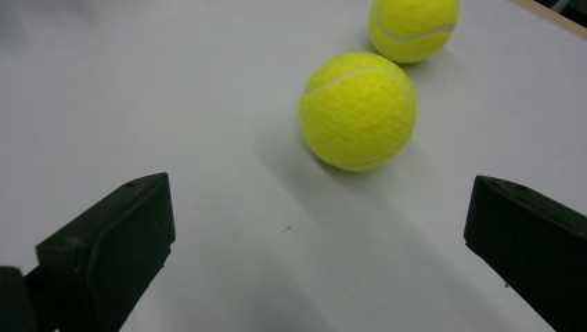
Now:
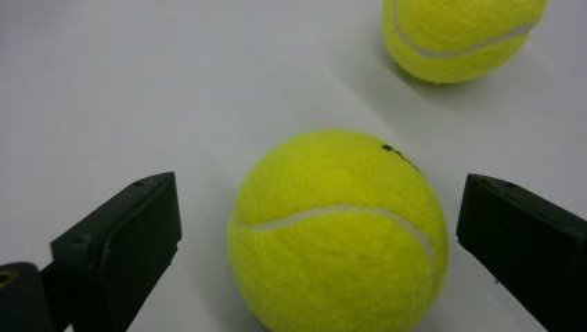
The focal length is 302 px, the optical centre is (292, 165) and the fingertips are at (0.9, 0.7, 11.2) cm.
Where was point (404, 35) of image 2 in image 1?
[384, 28]
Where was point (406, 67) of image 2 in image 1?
[383, 50]
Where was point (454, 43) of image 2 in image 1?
[412, 31]
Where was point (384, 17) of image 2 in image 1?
[370, 20]
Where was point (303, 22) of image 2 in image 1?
[315, 25]
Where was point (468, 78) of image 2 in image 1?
[420, 58]
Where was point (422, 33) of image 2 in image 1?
[395, 26]
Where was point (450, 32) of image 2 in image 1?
[410, 25]
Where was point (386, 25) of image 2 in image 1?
[372, 24]
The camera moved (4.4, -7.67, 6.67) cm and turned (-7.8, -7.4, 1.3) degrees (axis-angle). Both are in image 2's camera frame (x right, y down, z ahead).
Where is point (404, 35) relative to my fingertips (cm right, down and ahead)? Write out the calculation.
Match in image 1: (384, 28)
Lens distortion: small
With the camera's turn undone = (384, 28) rotated by (7.8, 7.4, -1.3) degrees = (434, -37)
Parallax in y = -37 - 35 = -72 px
Pixels from centre = -37 - 165 = -202 px
Depth = (focal length * move down - pixels from centre * move ahead) / parallax = (302 * (-7.67) - (-202) * 6.67) / (-72) = (-2316.34 - (-1347.34)) / (-72) = -969 / (-72) = 13.5 cm
Right of the camera = (x - centre x) * depth / focal length = (404 - 292) * 13.5 / 302 = 5.0 cm
Down from the camera = (y - centre y) * depth / focal length = (35 - 165) * 13.5 / 302 = -5.8 cm
Offset = (right, down, depth) - fingertips = (5.0, -5.8, 13.5) - (0.9, 0.7, 11.2) = (4.1, -6.5, 2.3) cm
Would the fingertips close on that exact spot? no
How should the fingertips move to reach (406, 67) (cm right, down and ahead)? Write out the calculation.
Match in image 1: (383, 50)
Lens distortion: small
With the camera's turn undone = (383, 50) rotated by (7.8, 7.4, -1.3) degrees = (432, -10)
Parallax in y = -10 - 67 = -77 px
Pixels from centre = -10 - 165 = -175 px
Depth = (focal length * move down - pixels from centre * move ahead) / parallax = (302 * (-7.67) - (-175) * 6.67) / (-77) = (-2316.34 - (-1167.25)) / (-77) = -1149.09 / (-77) = 14.9 cm
Right of the camera = (x - centre x) * depth / focal length = (406 - 292) * 14.9 / 302 = 5.6 cm
Down from the camera = (y - centre y) * depth / focal length = (67 - 165) * 14.9 / 302 = -4.8 cm
Offset = (right, down, depth) - fingertips = (5.6, -4.8, 14.9) - (0.9, 0.7, 11.2) = (4.7, -5.5, 3.7) cm
Would the fingertips close on that exact spot? no
